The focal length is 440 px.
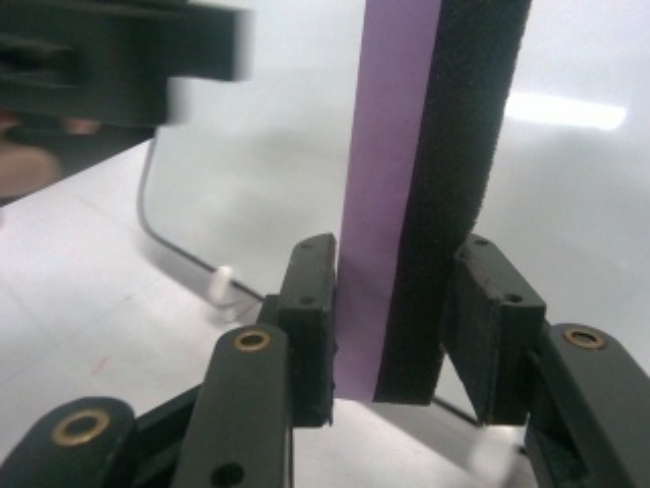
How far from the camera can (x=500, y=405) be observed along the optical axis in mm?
78

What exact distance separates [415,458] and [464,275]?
5.25 inches

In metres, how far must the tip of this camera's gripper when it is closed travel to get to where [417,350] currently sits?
0.023

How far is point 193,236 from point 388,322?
0.210m

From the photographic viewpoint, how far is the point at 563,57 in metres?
0.159

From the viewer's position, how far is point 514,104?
169 millimetres

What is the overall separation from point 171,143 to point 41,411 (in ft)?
0.597

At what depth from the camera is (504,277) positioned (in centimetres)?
8.2

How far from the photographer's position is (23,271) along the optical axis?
359 mm

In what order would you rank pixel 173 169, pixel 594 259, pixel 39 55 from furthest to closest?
1. pixel 173 169
2. pixel 594 259
3. pixel 39 55

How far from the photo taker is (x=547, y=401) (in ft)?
0.231

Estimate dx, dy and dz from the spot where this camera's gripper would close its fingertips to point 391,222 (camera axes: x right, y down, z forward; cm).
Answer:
(-0.1, -1.1, -1.7)

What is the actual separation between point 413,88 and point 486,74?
0.045 feet

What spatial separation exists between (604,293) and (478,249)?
78mm

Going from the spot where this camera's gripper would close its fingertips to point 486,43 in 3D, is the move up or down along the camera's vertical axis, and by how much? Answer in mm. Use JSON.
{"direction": "up", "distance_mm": 43}

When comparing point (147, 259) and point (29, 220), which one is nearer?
point (147, 259)

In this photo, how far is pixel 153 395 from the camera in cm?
24.3

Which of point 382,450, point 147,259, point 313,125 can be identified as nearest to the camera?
point 382,450

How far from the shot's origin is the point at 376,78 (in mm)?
85

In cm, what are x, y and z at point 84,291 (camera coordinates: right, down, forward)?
(-17.2, 3.4, 32.6)

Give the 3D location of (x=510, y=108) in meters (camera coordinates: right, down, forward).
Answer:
(0.074, -0.054, 0.170)

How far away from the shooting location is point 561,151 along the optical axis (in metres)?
0.157

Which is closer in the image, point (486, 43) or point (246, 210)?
point (486, 43)

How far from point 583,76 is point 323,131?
12.0 centimetres

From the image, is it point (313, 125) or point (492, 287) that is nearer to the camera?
point (492, 287)

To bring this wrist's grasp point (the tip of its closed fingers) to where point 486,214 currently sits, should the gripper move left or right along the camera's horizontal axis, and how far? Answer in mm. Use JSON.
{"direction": "right", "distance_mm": 49}

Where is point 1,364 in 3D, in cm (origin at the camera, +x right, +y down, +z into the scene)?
(-19.7, 7.4, 28.0)
